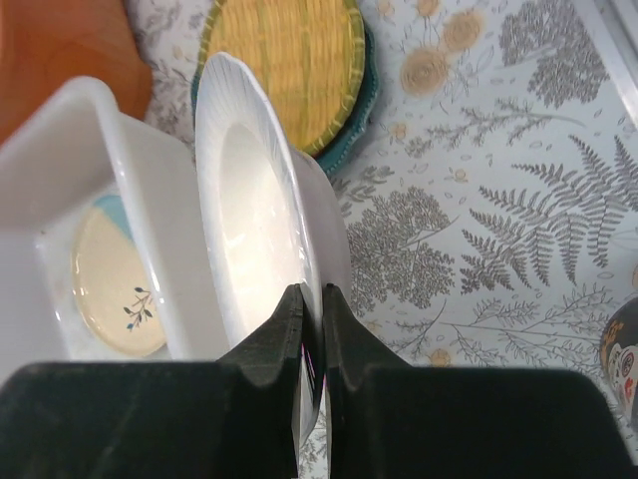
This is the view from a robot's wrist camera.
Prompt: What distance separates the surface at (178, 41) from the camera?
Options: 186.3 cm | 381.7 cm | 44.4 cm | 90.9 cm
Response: 44.4 cm

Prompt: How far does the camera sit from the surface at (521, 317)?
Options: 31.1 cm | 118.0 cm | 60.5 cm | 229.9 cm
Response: 31.1 cm

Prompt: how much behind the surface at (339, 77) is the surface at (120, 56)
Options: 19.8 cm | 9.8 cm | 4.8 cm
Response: 9.8 cm

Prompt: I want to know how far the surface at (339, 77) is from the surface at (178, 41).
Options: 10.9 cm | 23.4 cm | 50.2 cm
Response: 23.4 cm

